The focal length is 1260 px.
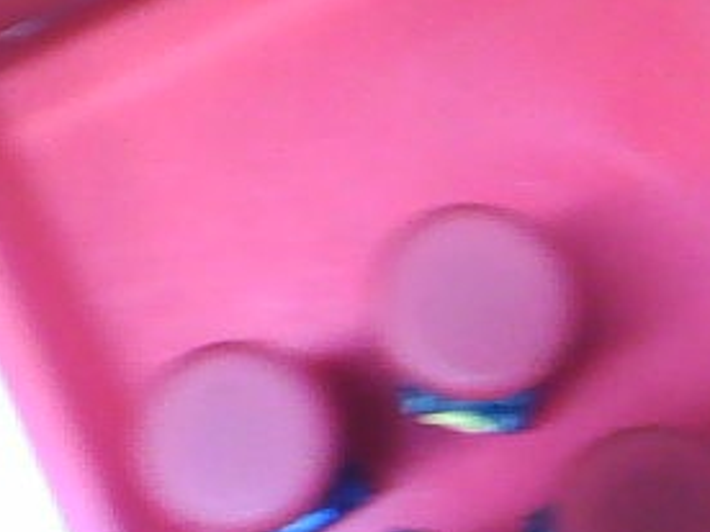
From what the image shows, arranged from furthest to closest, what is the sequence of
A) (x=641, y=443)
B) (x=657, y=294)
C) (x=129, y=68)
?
(x=129, y=68) > (x=657, y=294) > (x=641, y=443)

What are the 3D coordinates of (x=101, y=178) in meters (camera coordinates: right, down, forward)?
(-0.067, -0.023, 0.332)

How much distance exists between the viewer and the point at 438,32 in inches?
13.04

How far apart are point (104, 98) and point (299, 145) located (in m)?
0.055

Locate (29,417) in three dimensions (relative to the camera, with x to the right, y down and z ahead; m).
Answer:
(-0.076, 0.035, 0.290)

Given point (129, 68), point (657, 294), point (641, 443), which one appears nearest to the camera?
point (641, 443)

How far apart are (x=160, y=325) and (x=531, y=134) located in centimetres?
10.6

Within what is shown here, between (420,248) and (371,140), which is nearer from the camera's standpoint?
(420,248)

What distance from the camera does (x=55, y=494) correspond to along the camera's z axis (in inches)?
11.25

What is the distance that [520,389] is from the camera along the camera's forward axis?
0.238m

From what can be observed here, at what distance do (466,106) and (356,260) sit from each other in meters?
0.049

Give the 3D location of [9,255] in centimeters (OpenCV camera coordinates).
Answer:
(-8.4, -0.3, 30.5)

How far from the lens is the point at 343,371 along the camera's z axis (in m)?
0.315

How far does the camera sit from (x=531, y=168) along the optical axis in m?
0.322

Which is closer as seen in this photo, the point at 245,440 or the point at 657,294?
the point at 245,440

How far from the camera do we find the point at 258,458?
23.5 centimetres

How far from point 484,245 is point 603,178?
90 mm

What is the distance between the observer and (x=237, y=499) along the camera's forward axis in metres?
0.234

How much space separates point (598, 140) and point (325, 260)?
0.074m

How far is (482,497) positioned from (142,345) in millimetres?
93

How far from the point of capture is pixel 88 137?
1.098ft

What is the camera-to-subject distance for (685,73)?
32.3cm
